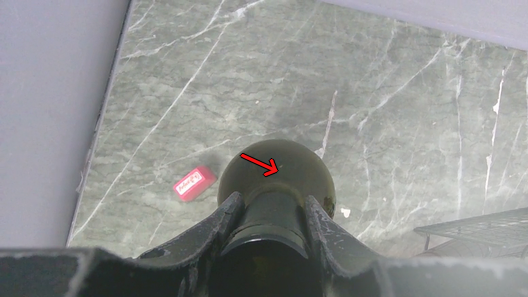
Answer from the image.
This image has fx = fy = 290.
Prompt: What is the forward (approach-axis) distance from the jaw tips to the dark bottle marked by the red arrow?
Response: about 2.2 centimetres

